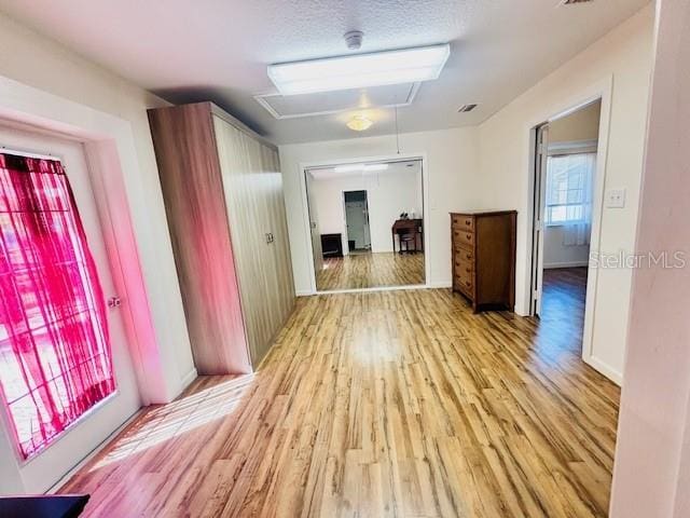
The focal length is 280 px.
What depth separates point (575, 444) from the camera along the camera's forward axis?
1.55 meters

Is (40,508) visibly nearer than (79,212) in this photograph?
Yes

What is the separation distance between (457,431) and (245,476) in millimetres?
1244

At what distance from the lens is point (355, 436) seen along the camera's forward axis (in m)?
1.72

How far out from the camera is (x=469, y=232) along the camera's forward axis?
11.2ft

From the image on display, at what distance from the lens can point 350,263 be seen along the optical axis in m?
7.16

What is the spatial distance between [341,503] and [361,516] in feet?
0.38

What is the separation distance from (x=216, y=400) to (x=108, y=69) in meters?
2.45

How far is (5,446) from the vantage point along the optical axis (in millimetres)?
1151

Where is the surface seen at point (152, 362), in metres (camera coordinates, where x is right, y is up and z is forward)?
(-1.46, -0.78, 2.12)

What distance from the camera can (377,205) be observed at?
27.6 feet

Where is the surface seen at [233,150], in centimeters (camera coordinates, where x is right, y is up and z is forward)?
(-97, 94, 244)

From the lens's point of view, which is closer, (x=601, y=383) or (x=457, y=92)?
(x=601, y=383)

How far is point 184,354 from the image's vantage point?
2.43m

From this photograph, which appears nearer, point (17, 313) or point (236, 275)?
point (17, 313)

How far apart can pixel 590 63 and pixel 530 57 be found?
394mm

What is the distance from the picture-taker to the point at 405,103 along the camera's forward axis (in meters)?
2.93

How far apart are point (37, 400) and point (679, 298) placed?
265 centimetres

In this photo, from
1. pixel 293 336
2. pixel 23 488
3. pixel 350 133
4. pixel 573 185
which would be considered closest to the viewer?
pixel 23 488

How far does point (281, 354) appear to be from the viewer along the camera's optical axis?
111 inches

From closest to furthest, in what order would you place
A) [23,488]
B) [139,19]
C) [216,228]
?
1. [23,488]
2. [139,19]
3. [216,228]

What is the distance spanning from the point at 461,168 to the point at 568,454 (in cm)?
367

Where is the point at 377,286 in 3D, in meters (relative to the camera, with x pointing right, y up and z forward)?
(0.57, -0.48, 4.88)
